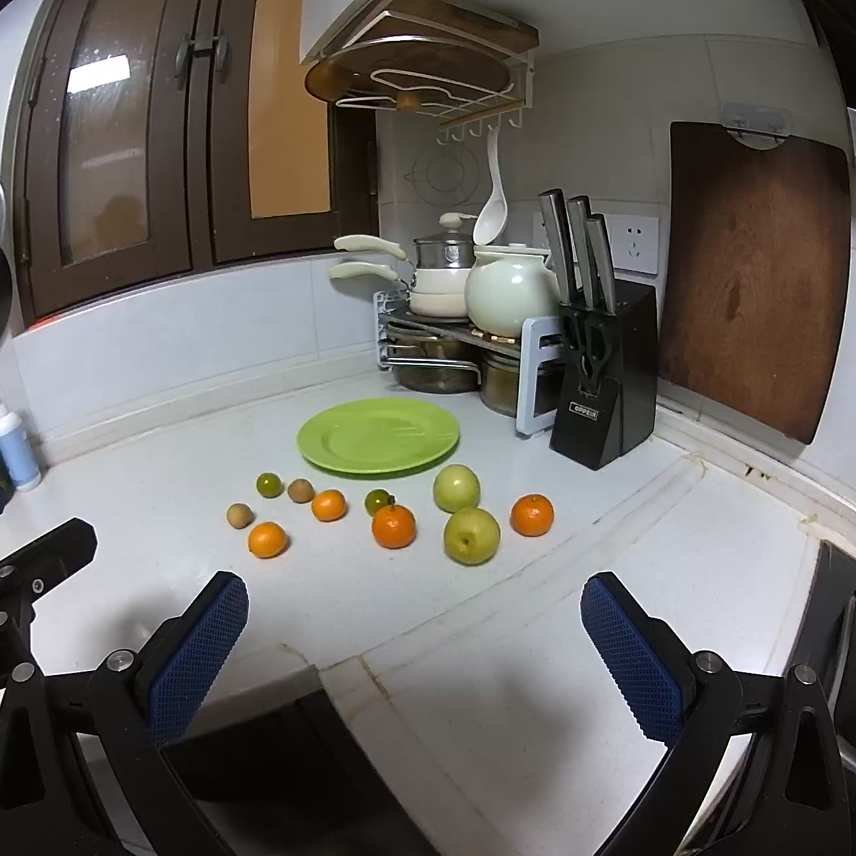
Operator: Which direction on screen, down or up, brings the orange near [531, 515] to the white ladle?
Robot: Up
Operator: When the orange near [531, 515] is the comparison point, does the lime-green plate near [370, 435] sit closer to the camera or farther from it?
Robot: Farther
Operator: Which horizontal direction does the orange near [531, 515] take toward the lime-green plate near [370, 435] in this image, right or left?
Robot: Left
